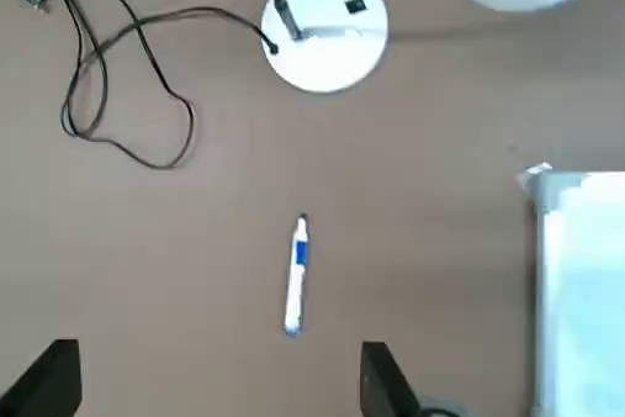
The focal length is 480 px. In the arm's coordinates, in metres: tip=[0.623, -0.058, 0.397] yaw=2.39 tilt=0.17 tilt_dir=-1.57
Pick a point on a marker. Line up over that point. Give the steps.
Marker: pixel (300, 242)
Where the gripper would land: (288, 236)
Gap right in the picture ≈ 0.014 m
Gap up in the picture ≈ -0.006 m
Picture right, in the arm's axes = (cos(yaw), sin(yaw)) = (cos(2.39), sin(2.39)) = (-0.731, 0.683)
Picture up, in the arm's axes = (-sin(yaw), cos(yaw)) = (-0.683, -0.731)
Move = gap right × picture right + gap up × picture up = 0.014 × (-0.731, 0.683) + (-0.006) × (-0.683, -0.731) = (-0.006, 0.014) m
New position = tip + move = (0.623, -0.058) + (-0.006, 0.014) = (0.617, -0.044) m
Distance to move = √((-0.006)² + 0.014²) = 0.015 m
Lined up before moving (within 0.02 m)? 0.015 < 0.02, so yes
